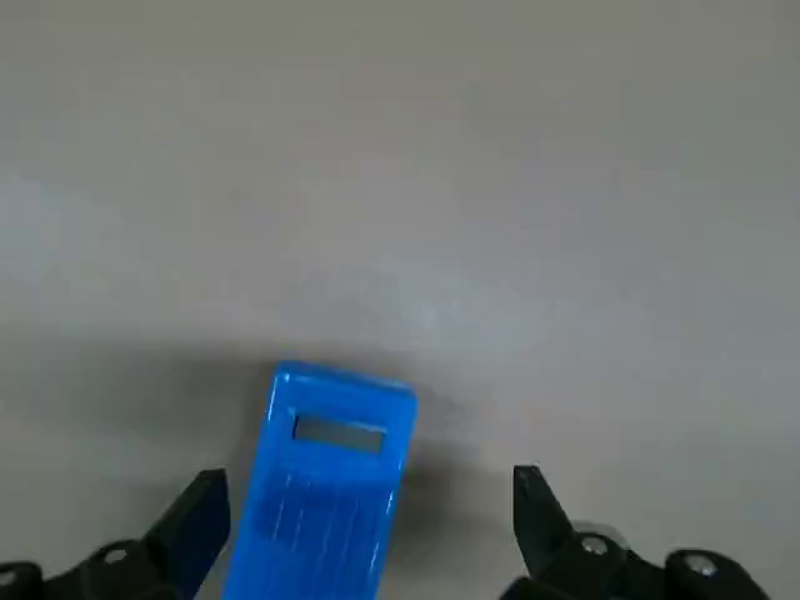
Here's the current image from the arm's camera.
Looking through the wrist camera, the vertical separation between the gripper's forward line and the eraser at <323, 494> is 1.0 centimetres down.
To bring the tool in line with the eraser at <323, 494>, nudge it left.
